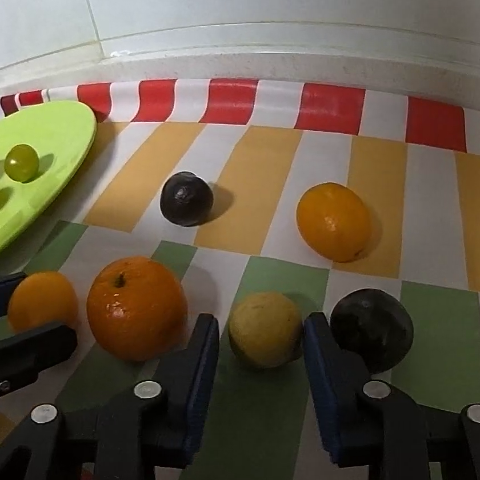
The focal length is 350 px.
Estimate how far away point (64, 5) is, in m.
0.234
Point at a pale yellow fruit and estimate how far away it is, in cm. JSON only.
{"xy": [267, 329], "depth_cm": 11.1}
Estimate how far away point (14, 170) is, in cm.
20.5
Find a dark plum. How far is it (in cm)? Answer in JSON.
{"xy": [372, 329], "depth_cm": 10.8}
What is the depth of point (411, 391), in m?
0.112
